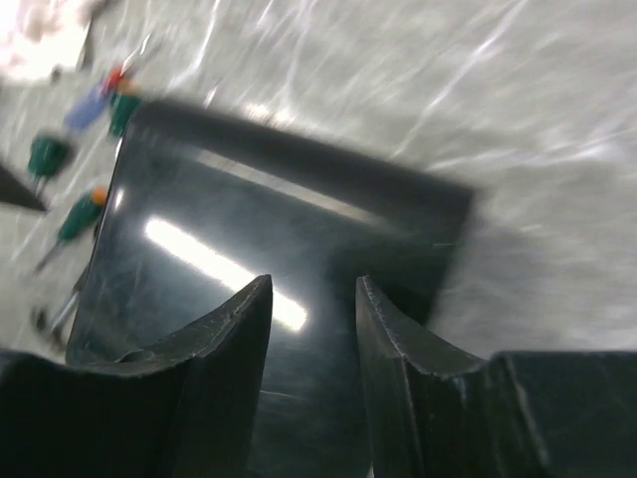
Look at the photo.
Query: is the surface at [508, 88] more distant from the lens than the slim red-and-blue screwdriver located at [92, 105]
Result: Nope.
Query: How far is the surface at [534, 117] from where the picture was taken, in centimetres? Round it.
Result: 31
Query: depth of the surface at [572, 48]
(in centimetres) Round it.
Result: 30
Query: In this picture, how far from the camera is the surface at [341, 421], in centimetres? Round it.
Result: 17
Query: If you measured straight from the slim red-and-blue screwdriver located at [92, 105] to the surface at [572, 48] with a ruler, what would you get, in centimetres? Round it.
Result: 50
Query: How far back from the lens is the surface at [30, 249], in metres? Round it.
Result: 0.50
